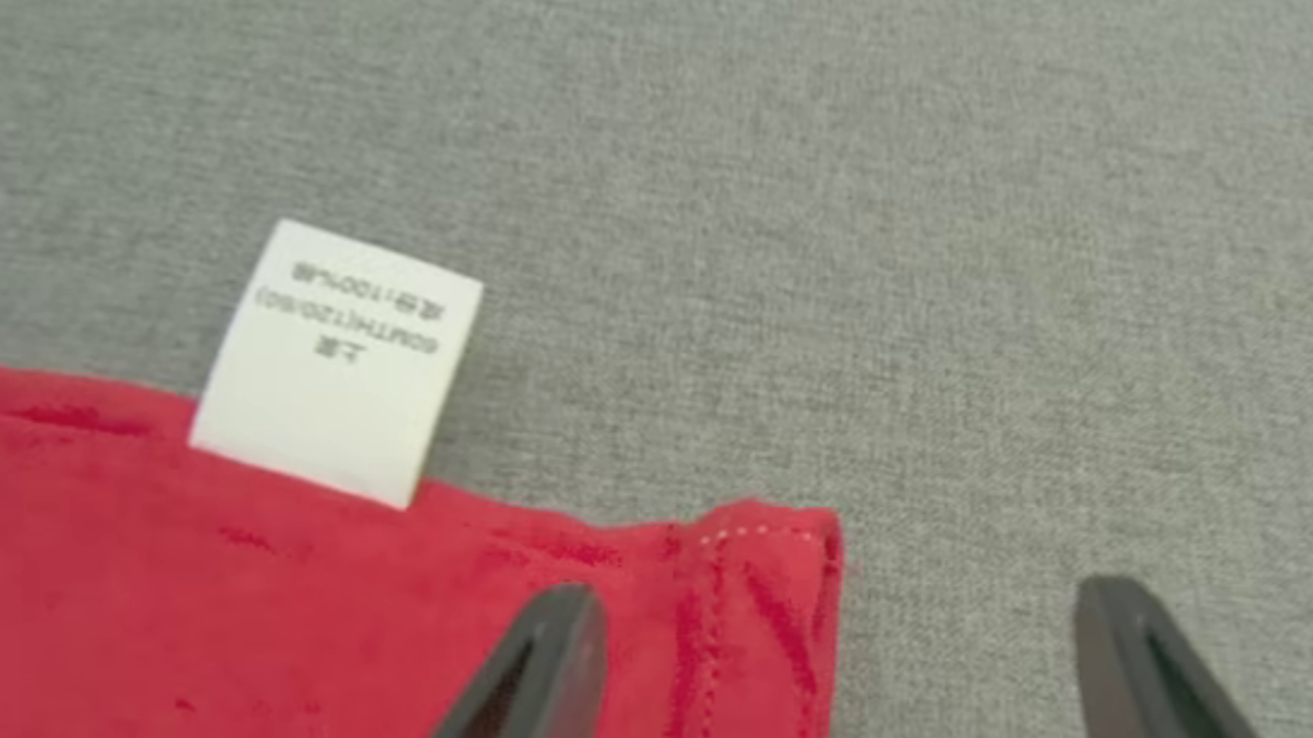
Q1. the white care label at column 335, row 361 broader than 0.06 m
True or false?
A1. false

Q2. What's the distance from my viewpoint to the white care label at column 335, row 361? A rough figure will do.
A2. around 14 cm

